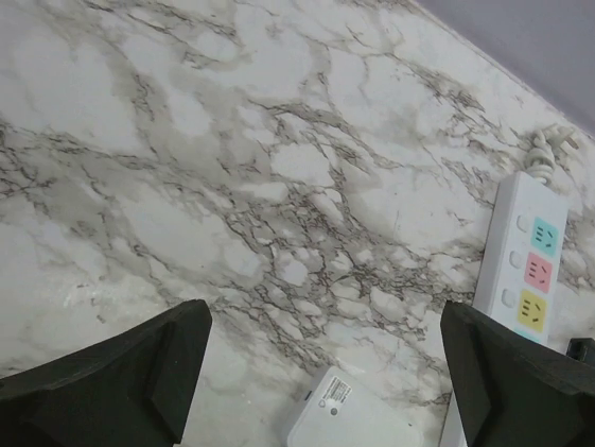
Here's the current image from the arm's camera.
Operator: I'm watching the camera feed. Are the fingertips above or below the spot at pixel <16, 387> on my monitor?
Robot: above
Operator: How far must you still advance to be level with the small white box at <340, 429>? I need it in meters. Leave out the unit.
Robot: 0.021
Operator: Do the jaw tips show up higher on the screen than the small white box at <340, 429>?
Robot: yes
